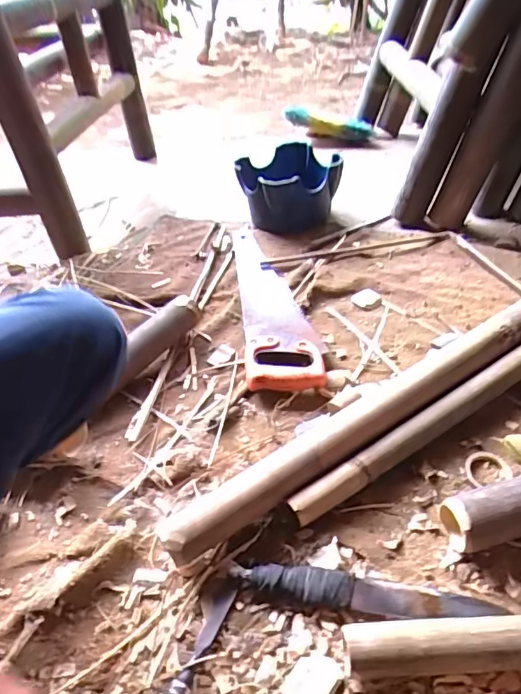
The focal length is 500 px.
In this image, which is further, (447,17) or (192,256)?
(447,17)

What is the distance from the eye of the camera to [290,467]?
575 millimetres

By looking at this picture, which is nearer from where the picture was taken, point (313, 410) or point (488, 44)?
point (313, 410)

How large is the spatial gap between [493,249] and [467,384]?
1.251 feet

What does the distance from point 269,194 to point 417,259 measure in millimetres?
314

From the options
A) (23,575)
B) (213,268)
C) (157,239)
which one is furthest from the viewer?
(157,239)

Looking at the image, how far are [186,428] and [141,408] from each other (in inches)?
3.03

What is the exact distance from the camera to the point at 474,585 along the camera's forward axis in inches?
20.07

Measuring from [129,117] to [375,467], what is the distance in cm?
115.5

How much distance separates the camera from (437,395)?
2.149 ft

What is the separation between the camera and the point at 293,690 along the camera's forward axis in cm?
45.7

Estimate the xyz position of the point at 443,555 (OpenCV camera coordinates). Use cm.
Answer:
(19.5, 22.3, 53.5)

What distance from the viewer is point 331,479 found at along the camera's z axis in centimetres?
57.5

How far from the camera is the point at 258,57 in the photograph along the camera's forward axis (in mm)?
2261

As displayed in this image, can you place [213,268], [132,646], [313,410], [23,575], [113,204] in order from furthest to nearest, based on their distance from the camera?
1. [113,204]
2. [213,268]
3. [313,410]
4. [23,575]
5. [132,646]

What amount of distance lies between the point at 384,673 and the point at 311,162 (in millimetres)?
913

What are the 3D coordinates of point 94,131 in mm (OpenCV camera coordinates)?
(-709, -925, 2146)

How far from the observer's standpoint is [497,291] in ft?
2.77

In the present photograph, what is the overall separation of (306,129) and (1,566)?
1277mm

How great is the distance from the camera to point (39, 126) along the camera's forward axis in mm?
878

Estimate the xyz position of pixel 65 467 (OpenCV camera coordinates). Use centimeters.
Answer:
(-25.6, 15.8, 65.7)

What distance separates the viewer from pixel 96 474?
64.9 centimetres

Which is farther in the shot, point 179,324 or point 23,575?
point 179,324
